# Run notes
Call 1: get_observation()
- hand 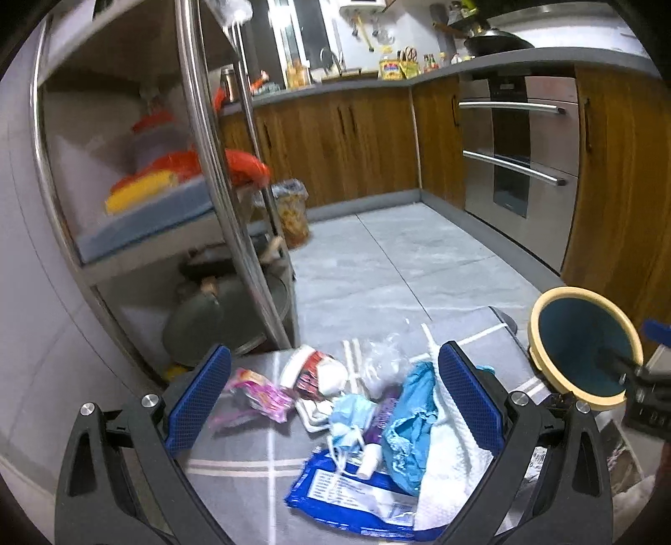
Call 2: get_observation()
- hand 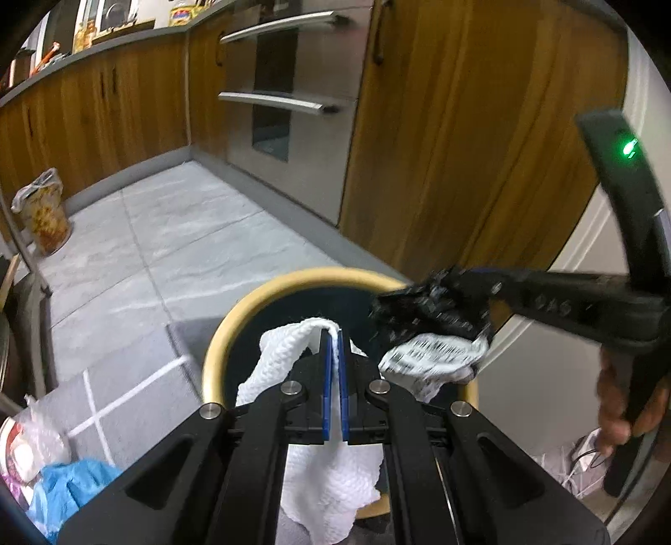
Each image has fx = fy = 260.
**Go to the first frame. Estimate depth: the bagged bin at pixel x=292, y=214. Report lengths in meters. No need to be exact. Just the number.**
1.19

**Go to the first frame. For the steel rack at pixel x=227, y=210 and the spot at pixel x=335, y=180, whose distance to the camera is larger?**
spot at pixel x=335, y=180

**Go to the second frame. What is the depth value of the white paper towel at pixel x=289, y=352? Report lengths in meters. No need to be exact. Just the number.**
0.14

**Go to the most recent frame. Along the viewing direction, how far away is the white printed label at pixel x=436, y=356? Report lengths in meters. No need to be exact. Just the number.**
0.16

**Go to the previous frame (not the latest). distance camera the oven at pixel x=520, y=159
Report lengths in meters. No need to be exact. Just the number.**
0.63

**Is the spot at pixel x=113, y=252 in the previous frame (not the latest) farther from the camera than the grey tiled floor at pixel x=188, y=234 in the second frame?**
No

